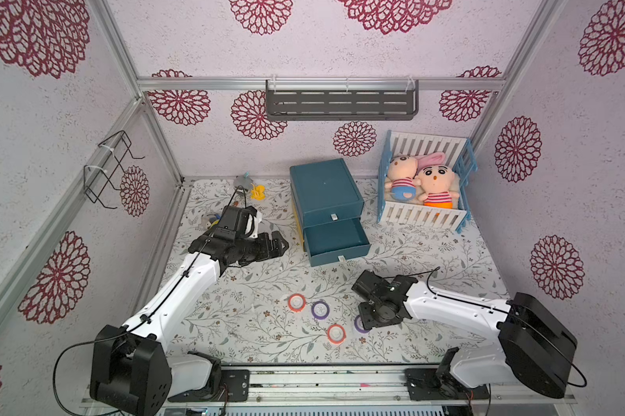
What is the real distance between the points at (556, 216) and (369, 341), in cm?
61.2
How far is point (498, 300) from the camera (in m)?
0.485
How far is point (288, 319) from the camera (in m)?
0.871
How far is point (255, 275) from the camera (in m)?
0.963
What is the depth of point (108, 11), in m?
0.793
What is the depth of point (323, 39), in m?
0.868
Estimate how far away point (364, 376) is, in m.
0.783
